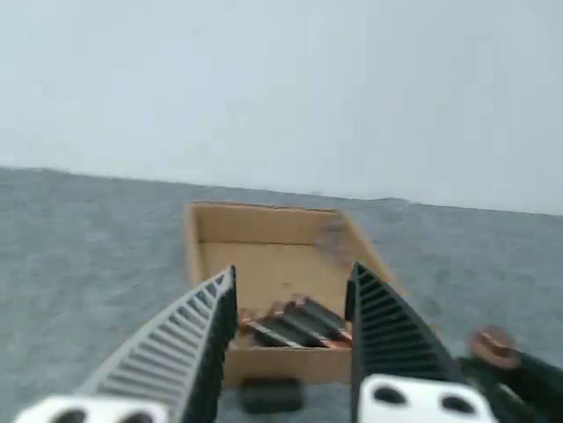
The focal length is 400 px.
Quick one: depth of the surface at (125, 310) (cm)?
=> The surface at (125, 310) sits about 27.7 cm away.
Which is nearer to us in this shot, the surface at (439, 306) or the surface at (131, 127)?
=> The surface at (439, 306) is nearer the lens.
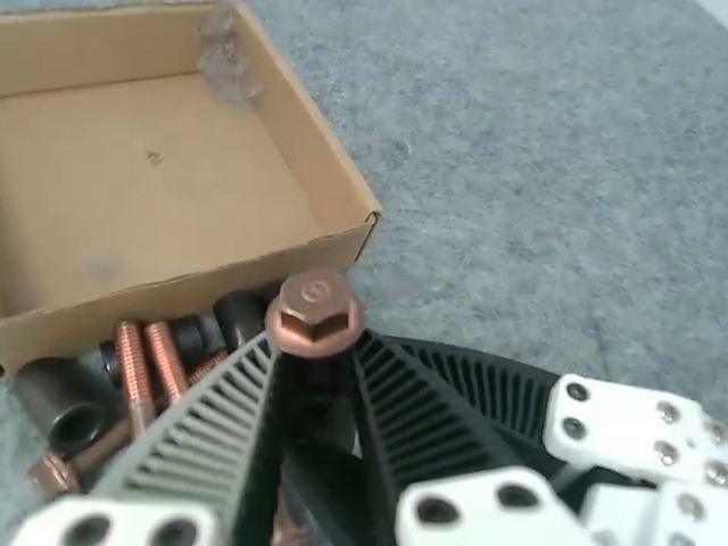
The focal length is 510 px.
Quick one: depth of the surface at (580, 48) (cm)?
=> The surface at (580, 48) sits about 43.0 cm away.
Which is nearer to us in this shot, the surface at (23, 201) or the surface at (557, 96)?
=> The surface at (23, 201) is nearer the lens.
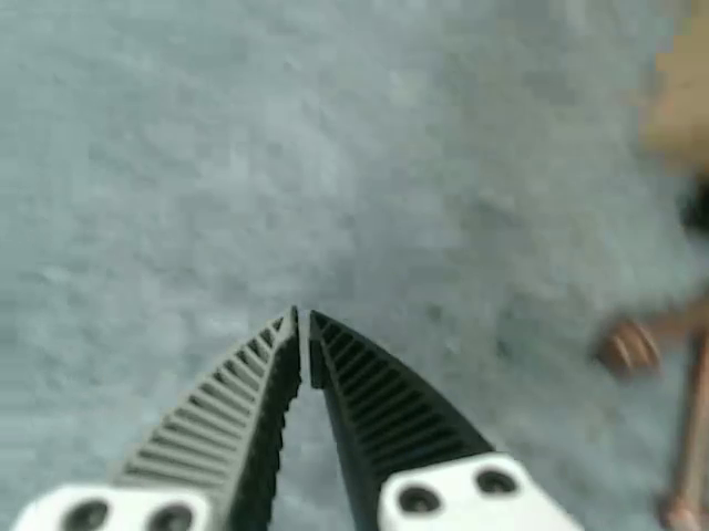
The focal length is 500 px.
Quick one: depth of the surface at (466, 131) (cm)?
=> The surface at (466, 131) sits about 14.7 cm away.
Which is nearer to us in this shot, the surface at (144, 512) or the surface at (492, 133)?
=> The surface at (144, 512) is nearer the lens.
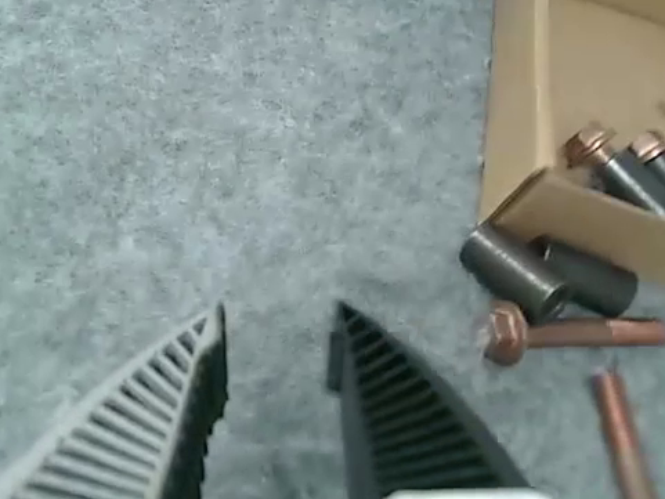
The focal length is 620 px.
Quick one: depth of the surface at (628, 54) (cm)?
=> The surface at (628, 54) sits about 28.3 cm away.
